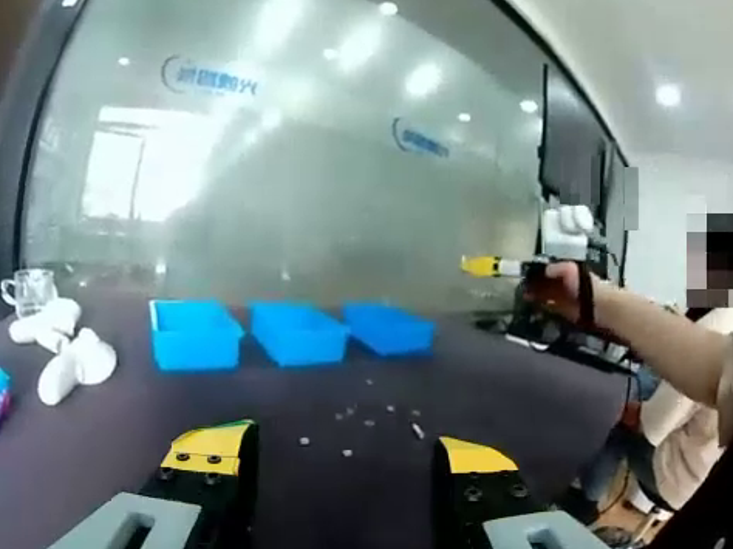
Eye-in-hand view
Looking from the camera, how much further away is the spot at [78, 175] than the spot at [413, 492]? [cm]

25.5

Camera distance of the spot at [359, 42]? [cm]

78.0

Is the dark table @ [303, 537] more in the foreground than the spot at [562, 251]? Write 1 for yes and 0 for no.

1

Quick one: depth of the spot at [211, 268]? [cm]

68.6

